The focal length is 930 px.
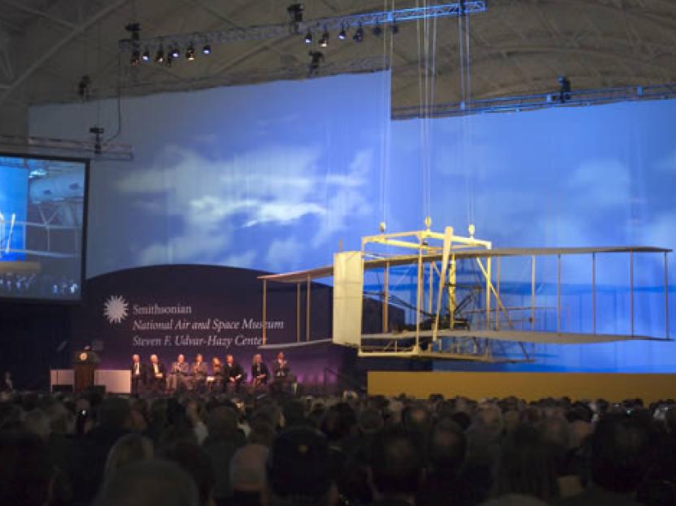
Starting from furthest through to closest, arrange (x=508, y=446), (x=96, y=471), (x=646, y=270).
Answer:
1. (x=646, y=270)
2. (x=96, y=471)
3. (x=508, y=446)

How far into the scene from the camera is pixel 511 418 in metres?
6.62

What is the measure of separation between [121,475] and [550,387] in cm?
1491

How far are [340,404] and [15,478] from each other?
14.7 feet

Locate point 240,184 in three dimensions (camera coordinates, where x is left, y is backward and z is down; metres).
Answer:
(2.37, -22.46, -1.67)

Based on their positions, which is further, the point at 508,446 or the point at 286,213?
the point at 286,213

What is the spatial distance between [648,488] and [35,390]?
19122 millimetres

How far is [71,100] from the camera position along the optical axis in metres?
23.6

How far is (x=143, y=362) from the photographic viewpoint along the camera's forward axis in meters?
22.0

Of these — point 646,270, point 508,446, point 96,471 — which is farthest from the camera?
point 646,270

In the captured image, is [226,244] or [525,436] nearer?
[525,436]

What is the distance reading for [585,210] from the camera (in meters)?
20.8

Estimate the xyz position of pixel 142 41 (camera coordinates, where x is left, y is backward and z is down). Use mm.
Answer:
(4110, -19511, -4462)

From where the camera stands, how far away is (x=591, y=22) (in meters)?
25.4

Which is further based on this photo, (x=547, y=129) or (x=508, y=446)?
(x=547, y=129)

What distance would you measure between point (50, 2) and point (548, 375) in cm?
1470

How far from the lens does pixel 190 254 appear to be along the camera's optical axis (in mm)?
22498

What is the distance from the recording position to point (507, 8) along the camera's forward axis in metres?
25.2

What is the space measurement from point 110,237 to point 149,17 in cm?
556

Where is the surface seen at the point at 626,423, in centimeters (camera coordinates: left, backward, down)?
(-92, -297, 54)

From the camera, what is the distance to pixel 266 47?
25.4m

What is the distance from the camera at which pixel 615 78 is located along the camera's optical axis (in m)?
28.8

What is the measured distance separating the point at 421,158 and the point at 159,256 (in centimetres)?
676
